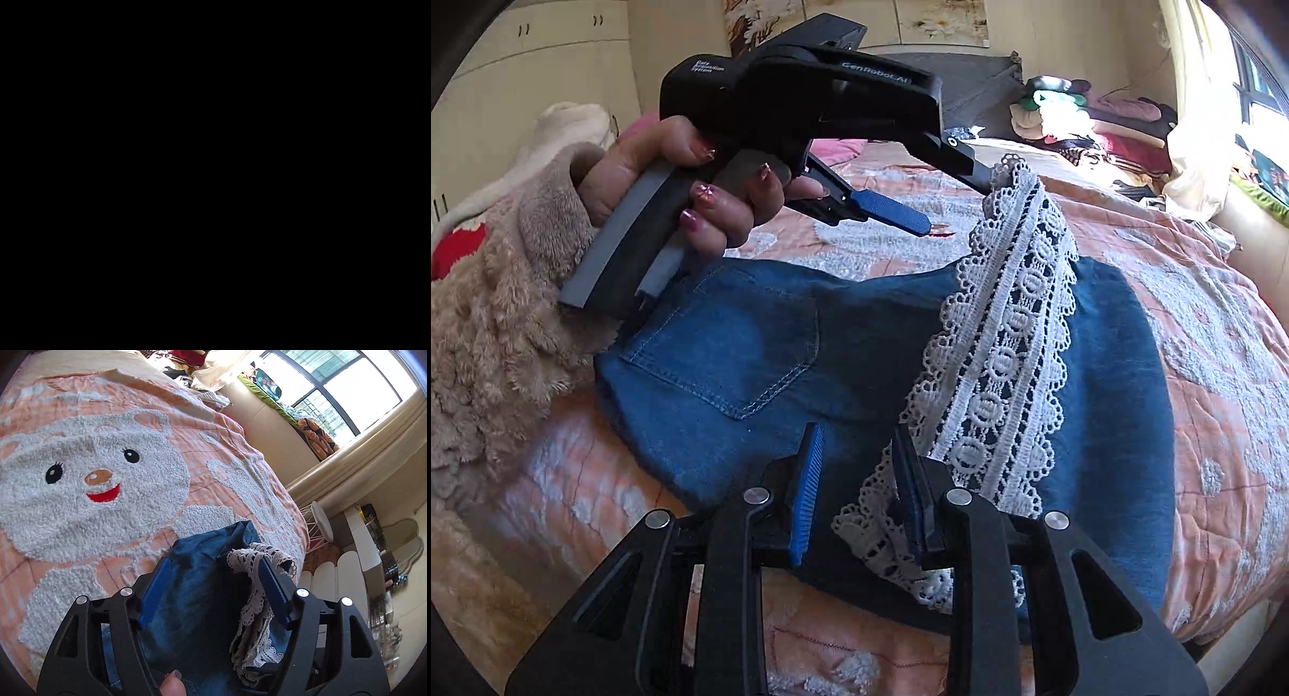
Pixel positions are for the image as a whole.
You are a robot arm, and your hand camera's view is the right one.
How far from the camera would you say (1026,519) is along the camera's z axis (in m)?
0.07

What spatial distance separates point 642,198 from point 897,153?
1.11 meters

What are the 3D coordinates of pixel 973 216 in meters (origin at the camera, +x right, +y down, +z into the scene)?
(0.141, -0.164, 0.356)

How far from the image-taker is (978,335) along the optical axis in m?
0.12

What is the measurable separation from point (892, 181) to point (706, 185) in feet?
1.51

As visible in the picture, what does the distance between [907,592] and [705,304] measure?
19.2 cm

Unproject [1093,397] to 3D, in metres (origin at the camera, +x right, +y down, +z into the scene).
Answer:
(0.121, 0.023, 0.135)

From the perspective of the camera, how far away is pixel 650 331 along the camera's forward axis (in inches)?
6.98

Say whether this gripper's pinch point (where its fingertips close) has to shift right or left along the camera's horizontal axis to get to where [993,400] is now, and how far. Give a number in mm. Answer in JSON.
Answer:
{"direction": "right", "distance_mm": 47}

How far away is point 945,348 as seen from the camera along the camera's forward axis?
11.8 centimetres

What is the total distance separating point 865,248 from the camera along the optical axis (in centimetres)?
30.6

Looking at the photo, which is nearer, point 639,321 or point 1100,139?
point 639,321

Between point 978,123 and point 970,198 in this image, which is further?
point 978,123

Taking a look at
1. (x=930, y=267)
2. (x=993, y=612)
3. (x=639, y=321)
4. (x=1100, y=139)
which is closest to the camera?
(x=993, y=612)

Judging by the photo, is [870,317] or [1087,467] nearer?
[1087,467]

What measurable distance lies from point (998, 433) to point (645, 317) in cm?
16.2

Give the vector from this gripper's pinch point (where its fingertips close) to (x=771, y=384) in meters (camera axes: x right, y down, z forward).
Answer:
(-0.044, -0.020, 0.032)

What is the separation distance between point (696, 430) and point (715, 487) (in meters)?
0.03

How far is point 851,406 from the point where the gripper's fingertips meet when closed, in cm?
2.4

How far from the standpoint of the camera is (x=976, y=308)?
4.66 inches

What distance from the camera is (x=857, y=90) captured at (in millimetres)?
94

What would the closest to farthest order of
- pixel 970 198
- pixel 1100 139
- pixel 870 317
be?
pixel 870 317
pixel 970 198
pixel 1100 139

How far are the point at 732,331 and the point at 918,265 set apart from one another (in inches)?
6.44

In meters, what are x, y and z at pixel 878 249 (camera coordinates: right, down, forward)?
(0.021, -0.097, 0.301)

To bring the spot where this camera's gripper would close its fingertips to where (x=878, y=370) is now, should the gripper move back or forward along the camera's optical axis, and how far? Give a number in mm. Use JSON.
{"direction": "forward", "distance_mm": 31}

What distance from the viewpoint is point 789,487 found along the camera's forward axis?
0.260ft

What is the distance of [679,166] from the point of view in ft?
0.36
